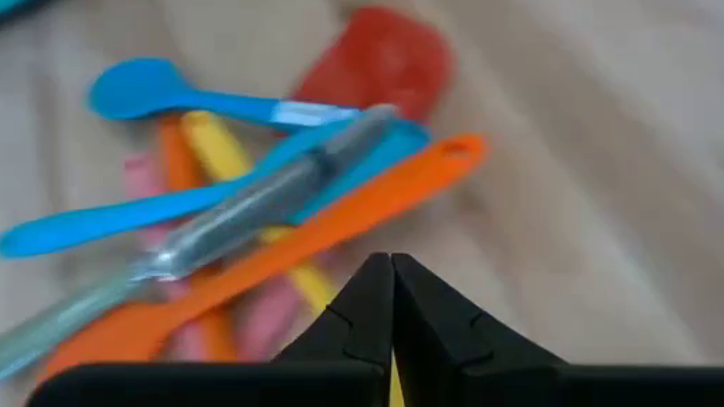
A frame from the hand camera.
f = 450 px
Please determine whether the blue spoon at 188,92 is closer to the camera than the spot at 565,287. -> No.
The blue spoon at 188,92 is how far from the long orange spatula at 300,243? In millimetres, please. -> 115 millimetres.
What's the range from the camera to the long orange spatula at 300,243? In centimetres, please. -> 16.6 centimetres.
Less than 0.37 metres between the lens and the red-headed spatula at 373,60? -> Yes.
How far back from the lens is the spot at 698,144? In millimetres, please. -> 168 millimetres.
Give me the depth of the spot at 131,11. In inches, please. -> 11.5 inches.
